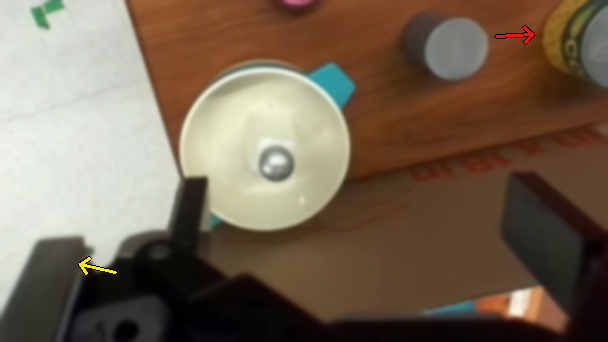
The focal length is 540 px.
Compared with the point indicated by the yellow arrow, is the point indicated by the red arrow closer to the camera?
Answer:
No.
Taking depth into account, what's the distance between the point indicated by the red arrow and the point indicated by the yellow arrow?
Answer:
42.1 cm.
